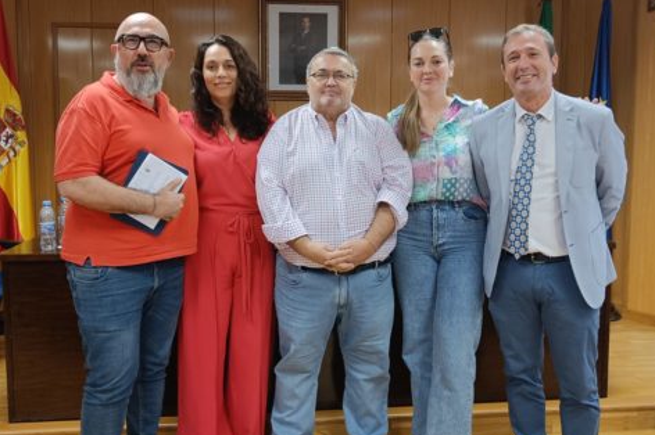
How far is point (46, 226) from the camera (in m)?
2.736
